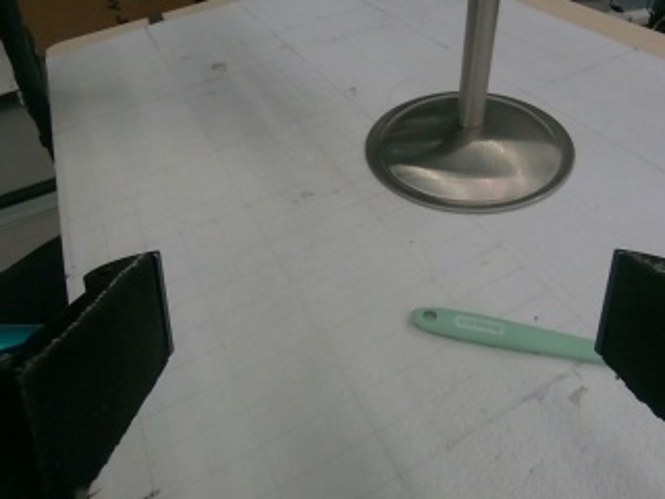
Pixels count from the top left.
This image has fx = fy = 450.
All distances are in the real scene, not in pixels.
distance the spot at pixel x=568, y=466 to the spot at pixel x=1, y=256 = 57.1 inches
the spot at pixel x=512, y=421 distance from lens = 7.8 inches
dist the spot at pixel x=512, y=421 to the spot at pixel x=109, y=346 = 7.1 inches
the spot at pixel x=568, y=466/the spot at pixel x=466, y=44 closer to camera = the spot at pixel x=568, y=466
